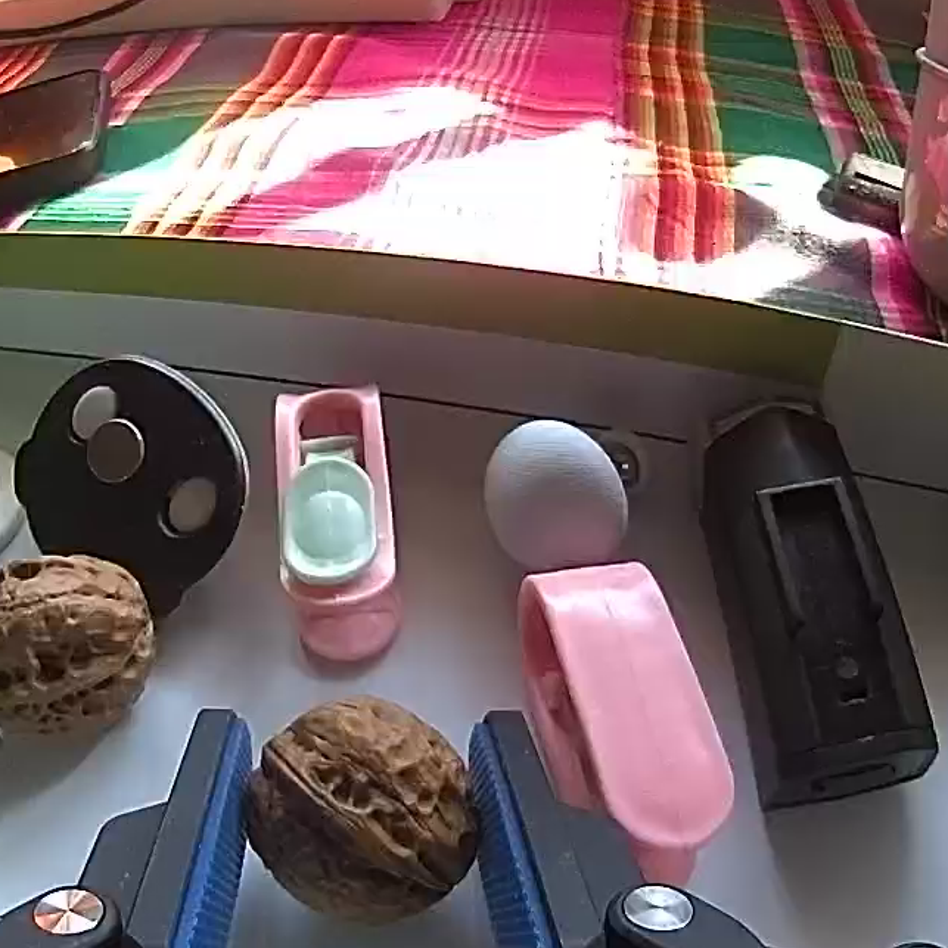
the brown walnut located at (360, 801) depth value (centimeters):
10.5
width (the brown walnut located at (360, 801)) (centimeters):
2.9
